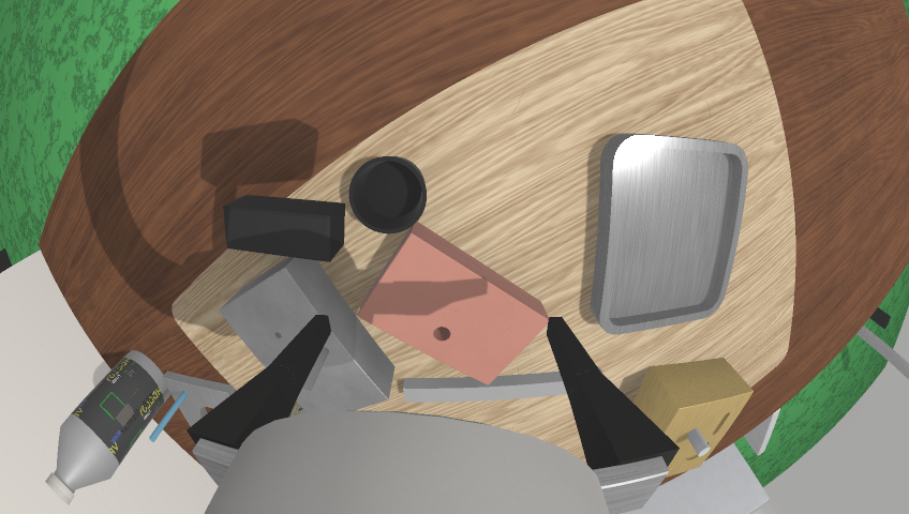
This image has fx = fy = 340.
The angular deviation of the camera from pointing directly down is 22 deg.
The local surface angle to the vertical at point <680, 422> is 90 deg.
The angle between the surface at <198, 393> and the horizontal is 0 deg.
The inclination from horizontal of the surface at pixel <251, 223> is 0 deg.
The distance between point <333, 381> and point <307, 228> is 4.1 inches.
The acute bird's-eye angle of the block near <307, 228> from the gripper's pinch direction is 8 deg.
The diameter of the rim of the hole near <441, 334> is 0.4 inches.
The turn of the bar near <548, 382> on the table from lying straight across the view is 1 deg.
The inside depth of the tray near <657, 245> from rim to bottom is 0.4 inches.
